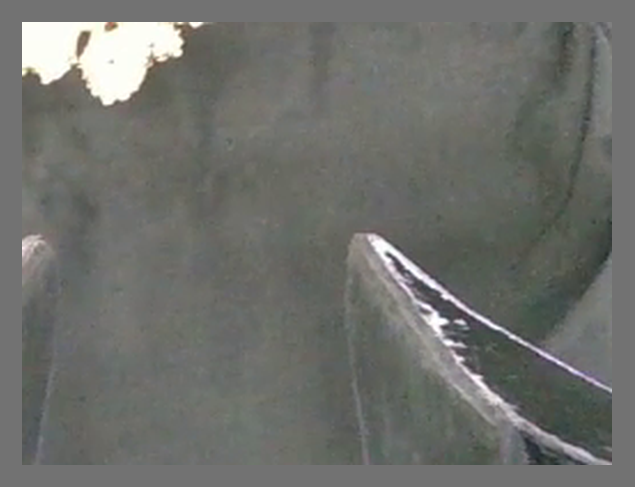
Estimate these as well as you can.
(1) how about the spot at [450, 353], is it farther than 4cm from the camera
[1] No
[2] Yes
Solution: 2
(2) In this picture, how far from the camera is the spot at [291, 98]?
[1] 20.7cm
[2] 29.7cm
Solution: 1
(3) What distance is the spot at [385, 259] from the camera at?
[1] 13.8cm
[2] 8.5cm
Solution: 1
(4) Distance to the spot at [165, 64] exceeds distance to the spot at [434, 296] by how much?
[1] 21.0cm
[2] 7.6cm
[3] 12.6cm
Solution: 2
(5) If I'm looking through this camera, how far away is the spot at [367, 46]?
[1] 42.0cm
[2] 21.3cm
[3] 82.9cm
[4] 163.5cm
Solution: 2
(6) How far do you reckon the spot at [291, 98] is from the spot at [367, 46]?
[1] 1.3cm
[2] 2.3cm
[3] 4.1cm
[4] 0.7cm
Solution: 2
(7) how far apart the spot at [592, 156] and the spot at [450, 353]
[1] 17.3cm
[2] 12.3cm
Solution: 2
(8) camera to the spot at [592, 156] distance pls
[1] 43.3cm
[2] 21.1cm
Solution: 2
